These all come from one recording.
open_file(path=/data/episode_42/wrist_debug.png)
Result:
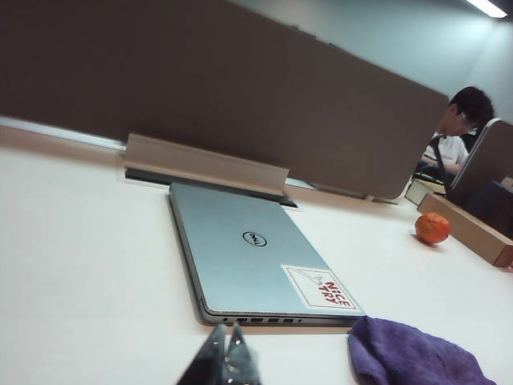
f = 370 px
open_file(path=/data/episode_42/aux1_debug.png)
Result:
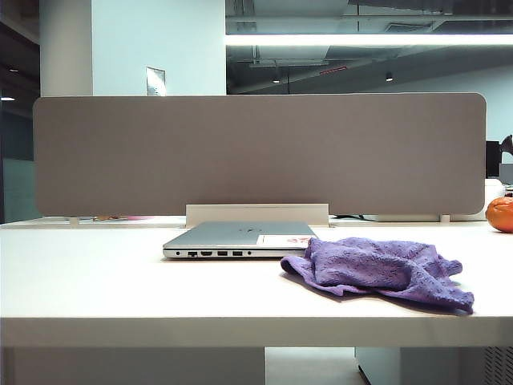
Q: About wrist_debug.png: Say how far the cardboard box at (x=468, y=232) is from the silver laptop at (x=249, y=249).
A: approx. 78.3 cm
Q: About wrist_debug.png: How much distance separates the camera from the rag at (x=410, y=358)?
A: approx. 41.6 cm
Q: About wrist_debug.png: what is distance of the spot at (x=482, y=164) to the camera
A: approx. 116.4 cm
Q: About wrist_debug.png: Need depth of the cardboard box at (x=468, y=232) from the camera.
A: approx. 104.0 cm
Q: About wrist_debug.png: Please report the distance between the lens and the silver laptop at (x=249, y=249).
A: approx. 55.0 cm
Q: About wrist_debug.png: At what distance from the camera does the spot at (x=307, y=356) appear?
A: approx. 41.7 cm
